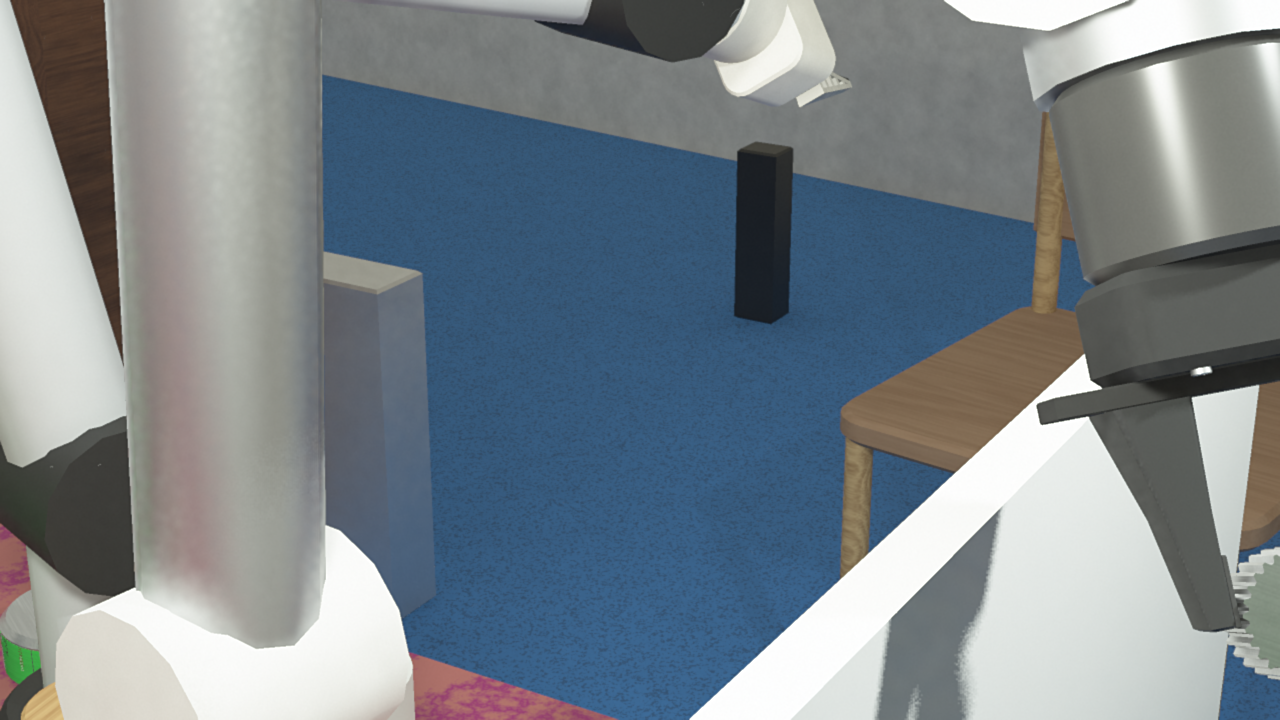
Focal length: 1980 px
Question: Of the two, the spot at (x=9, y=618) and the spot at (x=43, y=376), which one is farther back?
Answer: spot at (x=9, y=618)

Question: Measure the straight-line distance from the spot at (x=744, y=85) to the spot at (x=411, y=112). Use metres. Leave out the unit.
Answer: 3.87

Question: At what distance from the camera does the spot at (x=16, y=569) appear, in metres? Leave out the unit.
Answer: 1.25

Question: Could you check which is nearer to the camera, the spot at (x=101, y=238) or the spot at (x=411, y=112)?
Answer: spot at (x=101, y=238)

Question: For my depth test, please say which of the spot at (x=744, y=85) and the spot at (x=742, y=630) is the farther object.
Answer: spot at (x=742, y=630)

